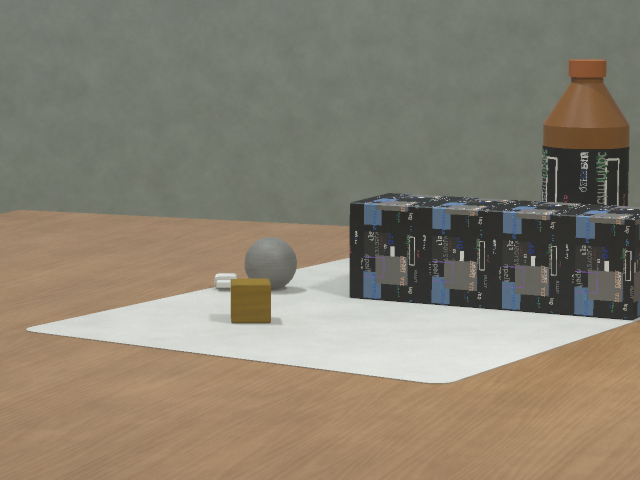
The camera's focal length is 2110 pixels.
The camera depth at the cube near <250, 301> is 1.4 m.
The 3D distance between the box near <497, 254> and the plug near <223, 280> comes to 0.2 m.
Relative to the camera, the box near <497, 254> sits at a depth of 1.5 m.
Measured from the camera, the ball near <271, 261> is 1.6 m away.
In this image, the depth of the plug near <223, 280> is roughly 1.6 m.
